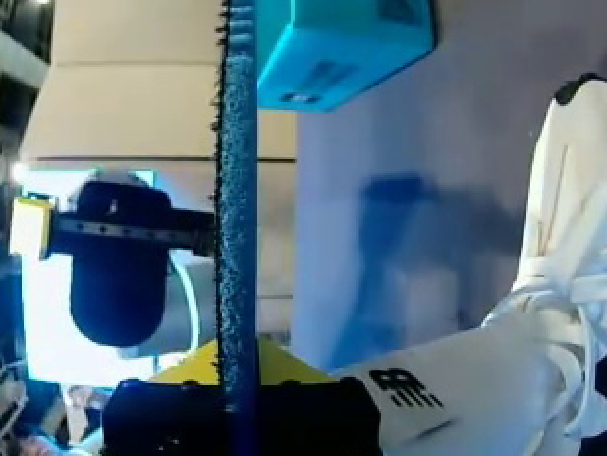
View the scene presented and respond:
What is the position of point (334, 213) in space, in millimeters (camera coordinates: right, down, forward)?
(51, -23, 671)

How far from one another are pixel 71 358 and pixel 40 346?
16.6 cm

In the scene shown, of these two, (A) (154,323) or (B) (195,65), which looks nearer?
(A) (154,323)

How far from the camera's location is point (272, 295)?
2237 mm

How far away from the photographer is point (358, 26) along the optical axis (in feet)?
1.09

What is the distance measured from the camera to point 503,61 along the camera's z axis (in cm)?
26.8

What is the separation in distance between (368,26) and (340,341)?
1.524ft

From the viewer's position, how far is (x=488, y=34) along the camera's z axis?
28.0 cm

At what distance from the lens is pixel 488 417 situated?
0.11 metres

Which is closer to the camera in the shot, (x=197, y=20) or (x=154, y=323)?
(x=154, y=323)

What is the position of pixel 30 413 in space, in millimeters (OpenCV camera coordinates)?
(-4492, 3364, 5456)

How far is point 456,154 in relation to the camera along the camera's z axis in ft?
1.12

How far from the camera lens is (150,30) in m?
1.98

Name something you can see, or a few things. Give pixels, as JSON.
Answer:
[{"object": "insole", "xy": [234, 197]}]

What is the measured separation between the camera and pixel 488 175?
0.30 metres

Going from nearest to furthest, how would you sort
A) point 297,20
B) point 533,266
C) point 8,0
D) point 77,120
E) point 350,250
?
point 533,266 < point 297,20 < point 350,250 < point 77,120 < point 8,0

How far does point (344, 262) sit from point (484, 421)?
0.52 m

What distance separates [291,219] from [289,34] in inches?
68.13
